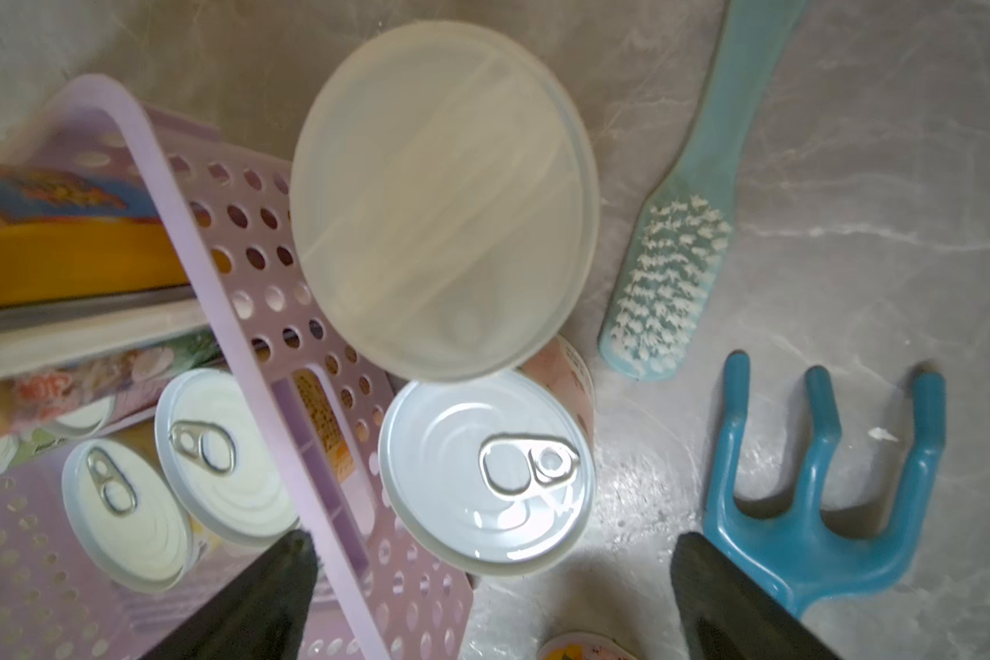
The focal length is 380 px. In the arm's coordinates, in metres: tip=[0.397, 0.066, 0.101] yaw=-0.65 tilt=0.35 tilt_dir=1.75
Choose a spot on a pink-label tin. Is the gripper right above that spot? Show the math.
Pink-label tin: pixel (487, 468)
Going straight down, the gripper lands at: (516, 465)
Offset right in the image ≈ -0.010 m
Offset up in the image ≈ -0.003 m
Image right, in the arm's axes = (cos(yaw), sin(yaw)) = (cos(-0.65), sin(-0.65)) = (0.796, -0.605)
Image up, in the arm's axes = (-sin(yaw), cos(yaw)) = (0.605, 0.796)
Move = offset right · image right + offset up · image up = -0.010 · (0.796, -0.605) + (-0.003) · (0.605, 0.796) = (-0.010, 0.004) m
Target = tip + move = (0.397, 0.066) + (-0.010, 0.004) = (0.387, 0.070) m
Distance to move = √((-0.010)² + 0.004²) = 0.011 m
Lined up (within 0.02 m)? 0.011 < 0.02, so yes
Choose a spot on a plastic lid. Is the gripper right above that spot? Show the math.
Plastic lid: pixel (441, 196)
Going straight down, the gripper lands at: (516, 465)
Offset right in the image ≈ -0.016 m
Offset up in the image ≈ 0.080 m
Image right, in the arm's axes = (cos(yaw), sin(yaw)) = (cos(-0.65), sin(-0.65)) = (0.796, -0.605)
Image up, in the arm's axes = (-sin(yaw), cos(yaw)) = (0.605, 0.796)
Move = offset right · image right + offset up · image up = -0.016 · (0.796, -0.605) + 0.080 · (0.605, 0.796) = (0.036, 0.073) m
Target = tip + move = (0.397, 0.066) + (0.036, 0.073) = (0.433, 0.139) m
Distance to move = √(0.036² + 0.073²) = 0.081 m
Lined up (within 0.02 m)? 0.081 ≥ 0.02, so no
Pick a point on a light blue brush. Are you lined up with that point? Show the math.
Light blue brush: pixel (674, 227)
Going straight down, the gripper lands at: (516, 465)
Offset right in the image ≈ 0.049 m
Offset up in the image ≈ 0.075 m
Image right, in the arm's axes = (cos(yaw), sin(yaw)) = (cos(-0.65), sin(-0.65)) = (0.796, -0.605)
Image up, in the arm's axes = (-sin(yaw), cos(yaw)) = (0.605, 0.796)
Move = offset right · image right + offset up · image up = 0.049 · (0.796, -0.605) + 0.075 · (0.605, 0.796) = (0.084, 0.030) m
Target = tip + move = (0.397, 0.066) + (0.084, 0.030) = (0.481, 0.096) m
Distance to move = √(0.084² + 0.030²) = 0.089 m
Lined up (within 0.02 m)? 0.089 ≥ 0.02, so no
